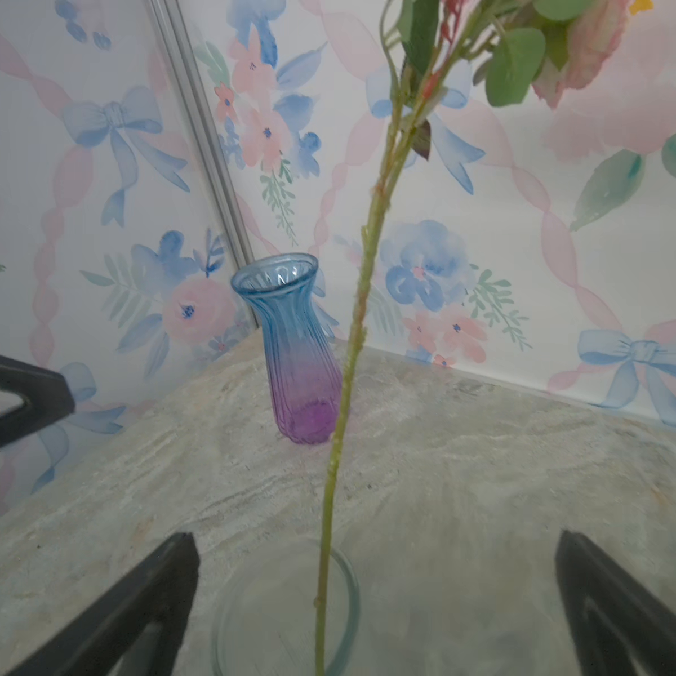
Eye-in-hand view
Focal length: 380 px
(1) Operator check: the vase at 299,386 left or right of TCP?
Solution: left
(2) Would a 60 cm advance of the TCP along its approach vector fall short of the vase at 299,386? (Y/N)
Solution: N
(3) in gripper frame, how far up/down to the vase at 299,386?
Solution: down: 17.5 cm
